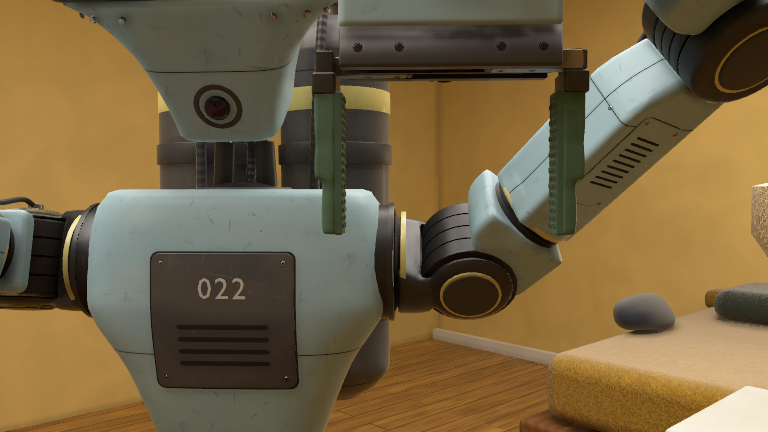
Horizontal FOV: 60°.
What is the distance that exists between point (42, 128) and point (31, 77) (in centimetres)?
26.5

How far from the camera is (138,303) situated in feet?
2.079

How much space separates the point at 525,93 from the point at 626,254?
139.0 cm

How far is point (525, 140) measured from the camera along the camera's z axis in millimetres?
4889

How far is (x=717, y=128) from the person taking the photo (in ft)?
12.758

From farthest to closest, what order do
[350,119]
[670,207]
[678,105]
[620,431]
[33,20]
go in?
[670,207] → [33,20] → [620,431] → [350,119] → [678,105]

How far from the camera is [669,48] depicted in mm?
521

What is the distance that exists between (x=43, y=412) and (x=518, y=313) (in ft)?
10.489

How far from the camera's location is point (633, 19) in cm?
424.9

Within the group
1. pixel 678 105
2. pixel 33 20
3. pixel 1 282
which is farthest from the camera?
pixel 33 20

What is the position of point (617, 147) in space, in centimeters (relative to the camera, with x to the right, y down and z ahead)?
(19.6, -5.8, 55.6)

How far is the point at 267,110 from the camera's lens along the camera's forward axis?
0.627 meters

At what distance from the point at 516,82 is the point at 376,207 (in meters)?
4.485

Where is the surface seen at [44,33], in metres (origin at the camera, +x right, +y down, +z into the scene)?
(-1.783, -0.958, 3.471)

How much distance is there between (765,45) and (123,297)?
58.7cm

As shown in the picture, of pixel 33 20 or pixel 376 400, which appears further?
pixel 376 400

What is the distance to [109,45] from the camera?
3.697 m

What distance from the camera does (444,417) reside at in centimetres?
359.9

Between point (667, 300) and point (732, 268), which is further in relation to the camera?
point (667, 300)

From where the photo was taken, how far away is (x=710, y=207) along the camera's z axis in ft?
12.897

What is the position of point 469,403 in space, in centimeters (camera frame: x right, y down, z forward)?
(49.6, 108.7, 383.3)

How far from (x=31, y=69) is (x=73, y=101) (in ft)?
0.826

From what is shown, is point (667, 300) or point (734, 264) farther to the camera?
point (667, 300)
